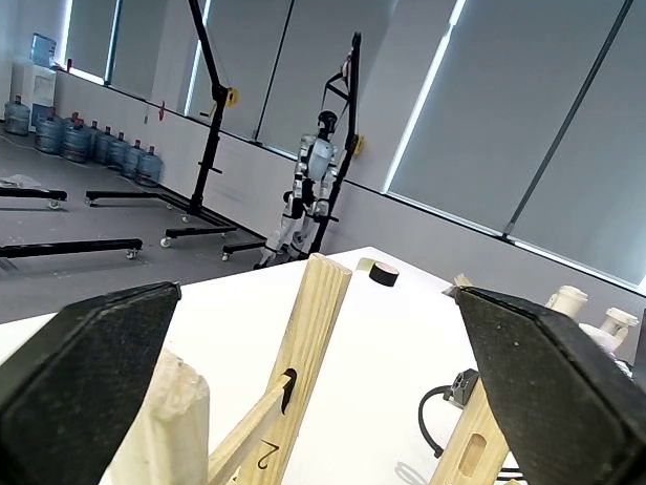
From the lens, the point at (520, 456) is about 66 mm away.
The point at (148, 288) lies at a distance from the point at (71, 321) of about 24 mm.
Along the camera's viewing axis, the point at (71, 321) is 63 mm out.
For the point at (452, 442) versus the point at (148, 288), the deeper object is the point at (452, 442).
